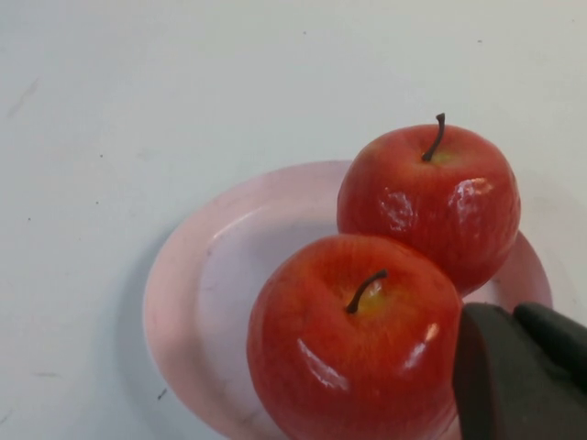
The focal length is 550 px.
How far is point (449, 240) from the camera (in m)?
0.22
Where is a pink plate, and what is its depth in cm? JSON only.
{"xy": [215, 263], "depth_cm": 29.6}
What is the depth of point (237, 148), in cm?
38.0
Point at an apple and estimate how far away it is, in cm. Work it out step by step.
Pixel: (431, 187)
Endpoints: (357, 155), (515, 237)
Span in the image = √((515 - 357)² + (237 - 155)²) = 178 px
Physical span ≈ 7.5 cm
Distance from the camera = focal length × physical span / span in the image = 550 × 7.5 / 178 = 23.2 cm
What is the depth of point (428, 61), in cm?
45.9
